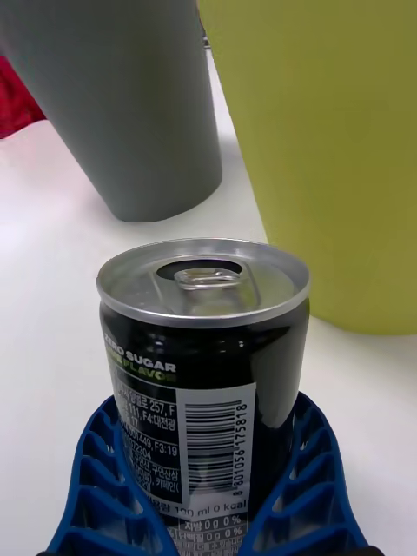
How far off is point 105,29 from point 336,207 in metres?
0.223

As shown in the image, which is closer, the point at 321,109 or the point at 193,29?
the point at 321,109

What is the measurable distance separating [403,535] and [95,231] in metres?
0.387

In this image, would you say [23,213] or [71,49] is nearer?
[71,49]

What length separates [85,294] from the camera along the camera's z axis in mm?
334

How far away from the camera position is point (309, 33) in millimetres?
112

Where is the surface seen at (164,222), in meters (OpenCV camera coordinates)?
(-0.045, -0.065, 0.388)

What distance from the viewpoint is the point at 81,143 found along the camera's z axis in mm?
334

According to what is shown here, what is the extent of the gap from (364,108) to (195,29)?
0.254 m

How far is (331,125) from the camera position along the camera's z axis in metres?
0.134

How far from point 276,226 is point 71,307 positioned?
0.694 ft

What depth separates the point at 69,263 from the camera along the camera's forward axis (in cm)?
37.8

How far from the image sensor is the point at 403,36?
0.333 feet

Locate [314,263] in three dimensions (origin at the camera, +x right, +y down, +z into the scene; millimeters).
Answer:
(67, -10, 207)

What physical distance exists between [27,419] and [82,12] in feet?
0.968

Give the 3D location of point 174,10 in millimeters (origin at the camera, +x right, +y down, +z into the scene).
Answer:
(-25, -218, 272)

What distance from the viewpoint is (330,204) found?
0.166 metres

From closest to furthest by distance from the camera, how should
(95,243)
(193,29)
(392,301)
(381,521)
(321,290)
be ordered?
1. (381,521)
2. (392,301)
3. (321,290)
4. (193,29)
5. (95,243)

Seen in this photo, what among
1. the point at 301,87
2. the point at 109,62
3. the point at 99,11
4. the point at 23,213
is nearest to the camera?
the point at 301,87

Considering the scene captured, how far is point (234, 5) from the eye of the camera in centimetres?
12.3

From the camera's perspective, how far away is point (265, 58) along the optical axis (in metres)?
0.130

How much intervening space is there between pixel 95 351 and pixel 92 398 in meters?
0.043

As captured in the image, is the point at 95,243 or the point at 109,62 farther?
the point at 95,243
